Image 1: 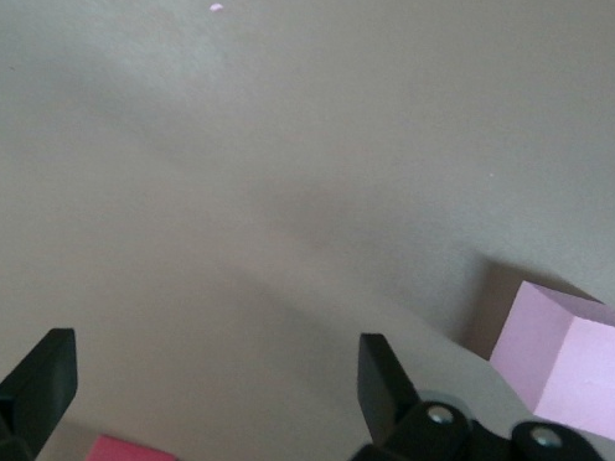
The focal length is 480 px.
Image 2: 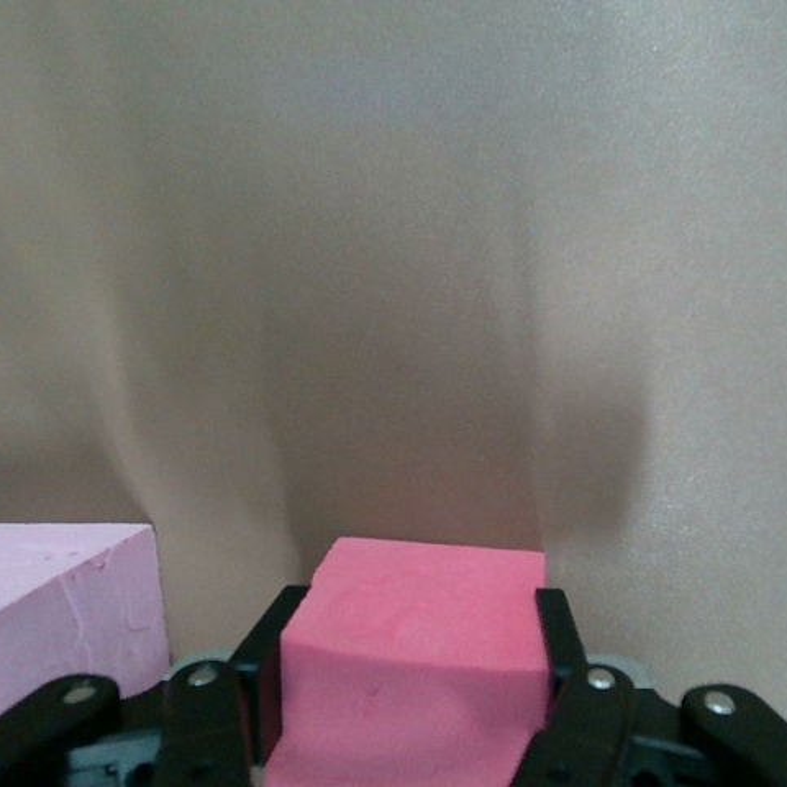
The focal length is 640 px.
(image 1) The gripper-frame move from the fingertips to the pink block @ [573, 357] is 19.2 cm to the right, 4.8 cm down and 9.9 cm forward.
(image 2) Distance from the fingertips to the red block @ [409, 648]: 3.8 cm.
